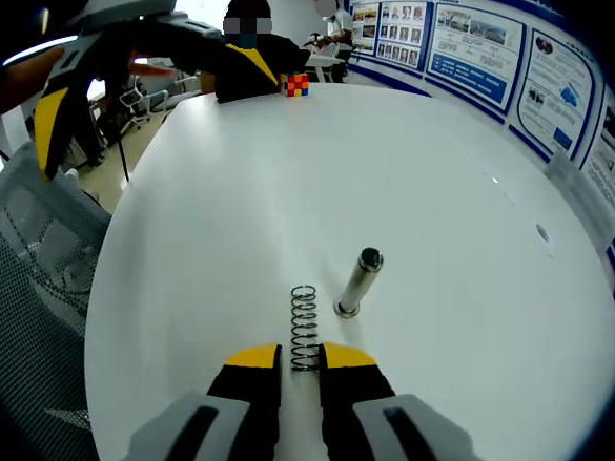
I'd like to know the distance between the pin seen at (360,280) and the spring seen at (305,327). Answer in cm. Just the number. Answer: 5.2
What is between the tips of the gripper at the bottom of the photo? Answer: One end of a metal spring
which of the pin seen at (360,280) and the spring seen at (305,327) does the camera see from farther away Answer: spring
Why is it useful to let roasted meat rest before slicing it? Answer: Resting helps the meat keep more of its juices when it is cut.
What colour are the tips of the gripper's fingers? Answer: Yellow
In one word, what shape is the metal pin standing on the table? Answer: Cylindrical
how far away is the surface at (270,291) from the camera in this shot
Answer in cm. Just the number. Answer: 14.3
